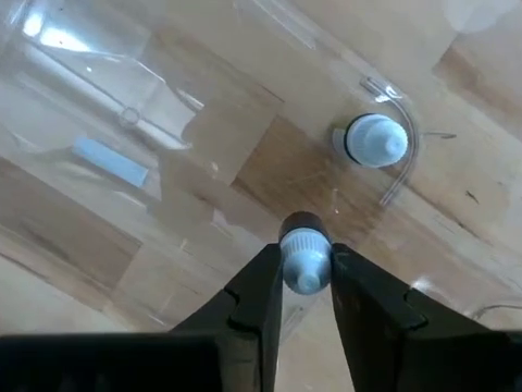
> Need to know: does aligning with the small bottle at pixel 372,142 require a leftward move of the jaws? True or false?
False
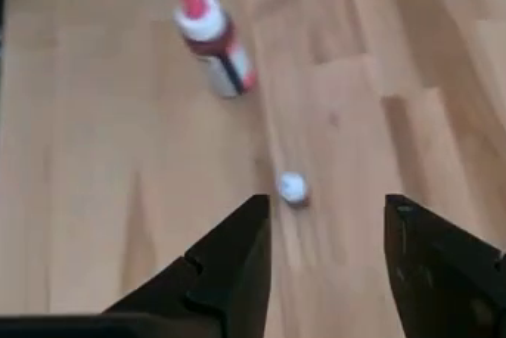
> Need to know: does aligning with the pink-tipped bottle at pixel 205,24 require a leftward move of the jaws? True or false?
True
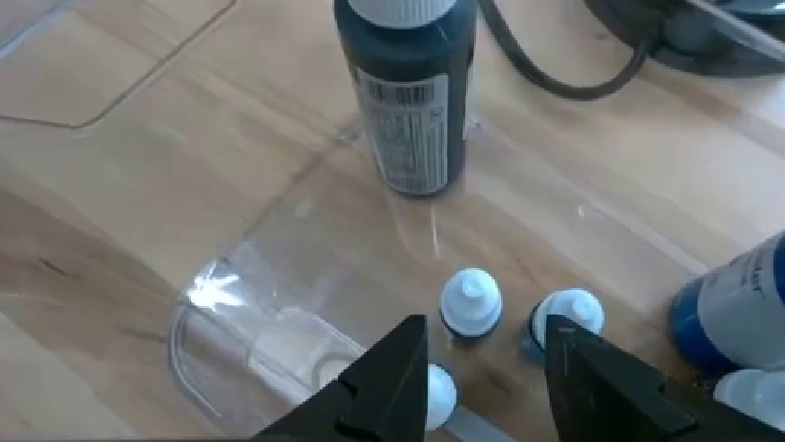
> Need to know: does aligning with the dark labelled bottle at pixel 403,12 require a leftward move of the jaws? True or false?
True
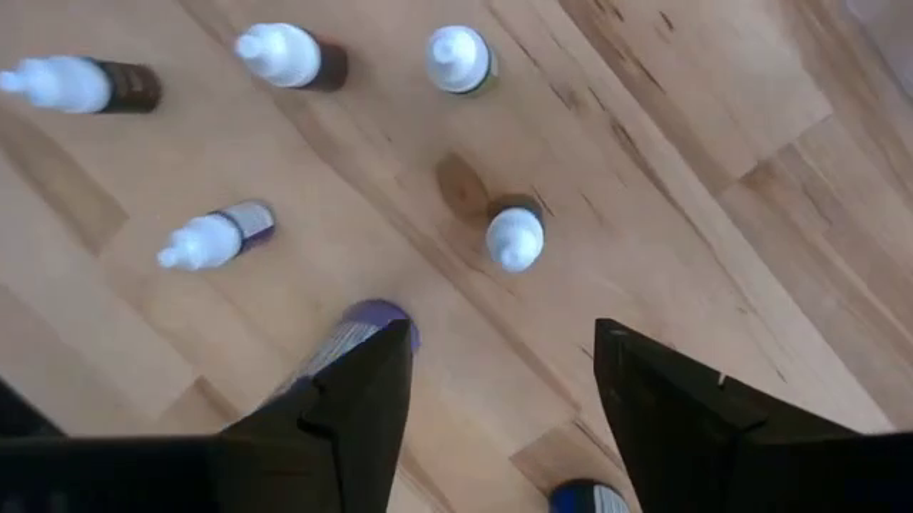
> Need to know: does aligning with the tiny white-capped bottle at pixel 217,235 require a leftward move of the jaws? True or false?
True
